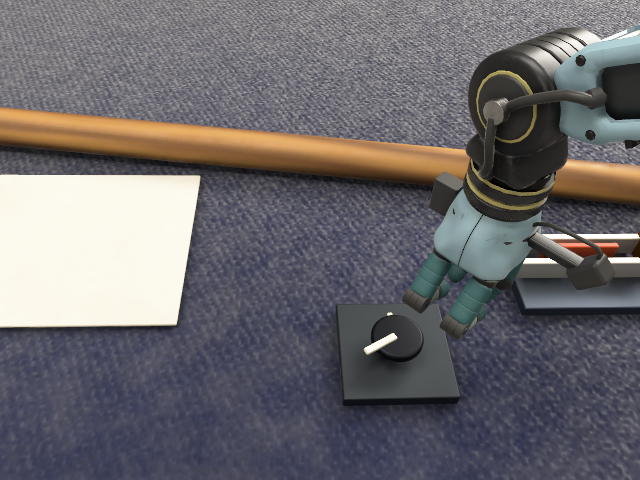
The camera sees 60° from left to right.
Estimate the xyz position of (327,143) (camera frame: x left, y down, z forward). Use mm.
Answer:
(-11, -137, 786)

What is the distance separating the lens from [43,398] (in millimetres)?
562

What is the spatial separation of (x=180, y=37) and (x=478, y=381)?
0.871 m

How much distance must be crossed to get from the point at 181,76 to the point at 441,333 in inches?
26.47

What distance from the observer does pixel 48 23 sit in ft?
3.663

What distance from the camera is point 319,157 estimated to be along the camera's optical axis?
2.568 ft

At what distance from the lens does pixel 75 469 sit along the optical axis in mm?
515

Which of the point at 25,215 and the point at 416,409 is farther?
the point at 25,215

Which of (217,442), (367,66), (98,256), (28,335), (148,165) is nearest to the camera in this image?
(217,442)

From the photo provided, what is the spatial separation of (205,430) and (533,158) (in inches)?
15.52

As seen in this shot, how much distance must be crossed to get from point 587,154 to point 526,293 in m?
0.352

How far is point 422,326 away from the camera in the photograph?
2.039 feet

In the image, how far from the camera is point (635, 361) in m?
0.621

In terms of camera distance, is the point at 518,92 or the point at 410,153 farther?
the point at 410,153

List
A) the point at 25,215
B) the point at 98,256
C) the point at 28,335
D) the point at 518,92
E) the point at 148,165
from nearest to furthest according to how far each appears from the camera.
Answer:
the point at 518,92, the point at 28,335, the point at 98,256, the point at 25,215, the point at 148,165

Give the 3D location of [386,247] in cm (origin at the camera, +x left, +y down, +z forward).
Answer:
(-8.7, 1.0, 72.7)

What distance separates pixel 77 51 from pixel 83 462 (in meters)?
0.805

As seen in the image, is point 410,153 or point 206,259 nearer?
point 206,259

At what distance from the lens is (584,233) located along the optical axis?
76.0 centimetres

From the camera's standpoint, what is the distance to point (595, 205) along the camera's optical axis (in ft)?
2.629

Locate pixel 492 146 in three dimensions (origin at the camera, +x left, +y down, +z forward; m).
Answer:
(-0.106, -0.057, 0.340)

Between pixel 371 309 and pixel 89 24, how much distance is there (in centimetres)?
88.1

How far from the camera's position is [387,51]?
109.4cm
